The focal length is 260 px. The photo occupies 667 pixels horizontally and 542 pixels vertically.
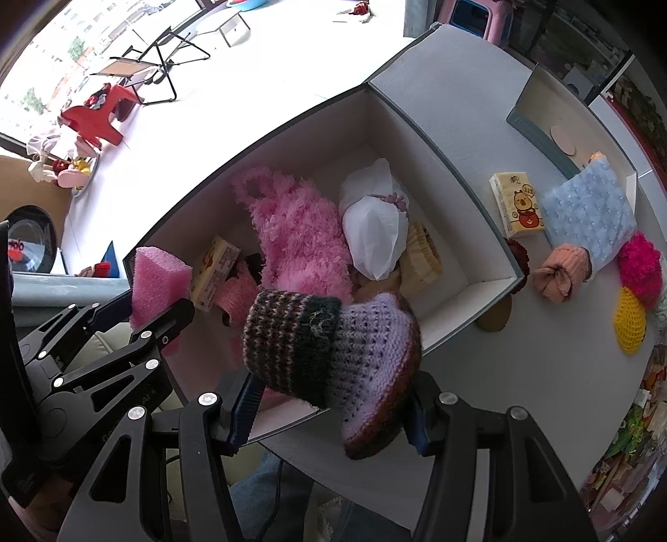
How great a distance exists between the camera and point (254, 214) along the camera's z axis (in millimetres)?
194

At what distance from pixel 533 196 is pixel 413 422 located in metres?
0.288

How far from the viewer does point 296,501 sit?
0.303 m

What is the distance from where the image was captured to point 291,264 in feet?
0.659

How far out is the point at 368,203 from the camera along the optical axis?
0.561ft

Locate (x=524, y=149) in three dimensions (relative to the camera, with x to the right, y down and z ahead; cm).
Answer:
(26.2, -17.9, 23.1)

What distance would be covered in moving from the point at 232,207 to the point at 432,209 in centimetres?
19.0

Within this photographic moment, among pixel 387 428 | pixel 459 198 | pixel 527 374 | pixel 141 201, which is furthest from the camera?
pixel 141 201

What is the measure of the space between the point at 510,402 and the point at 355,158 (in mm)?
327

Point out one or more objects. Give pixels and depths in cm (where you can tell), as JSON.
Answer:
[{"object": "teal tray", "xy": [537, 133]}, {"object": "yellow knit", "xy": [629, 321]}, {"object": "grey table", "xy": [520, 375], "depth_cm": 21.9}, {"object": "white cap", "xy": [375, 233], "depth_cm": 15.8}, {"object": "blue fluffy cloth", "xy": [588, 212]}, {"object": "dark striped brim", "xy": [329, 346], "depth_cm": 7.9}]

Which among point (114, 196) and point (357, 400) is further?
point (114, 196)

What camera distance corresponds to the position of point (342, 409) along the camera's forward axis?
0.254 feet

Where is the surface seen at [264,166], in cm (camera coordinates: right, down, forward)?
(-5.4, -9.9, 19.7)

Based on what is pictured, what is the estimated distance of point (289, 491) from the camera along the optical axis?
312 mm

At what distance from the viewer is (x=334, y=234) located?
198mm

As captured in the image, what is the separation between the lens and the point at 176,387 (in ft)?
0.572

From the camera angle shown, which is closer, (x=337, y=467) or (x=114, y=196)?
(x=337, y=467)

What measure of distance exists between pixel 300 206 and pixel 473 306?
0.152m
